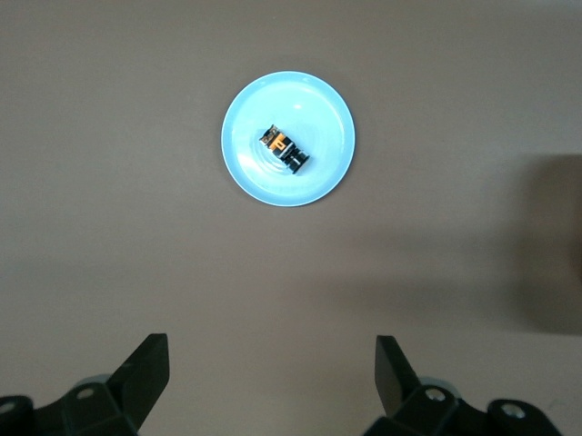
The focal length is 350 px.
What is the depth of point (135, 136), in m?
0.52
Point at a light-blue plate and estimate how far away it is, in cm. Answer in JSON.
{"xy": [246, 173], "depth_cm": 50.8}
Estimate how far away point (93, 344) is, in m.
0.55
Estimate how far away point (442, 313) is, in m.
0.52
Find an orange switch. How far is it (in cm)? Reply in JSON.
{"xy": [285, 151], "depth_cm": 46.9}
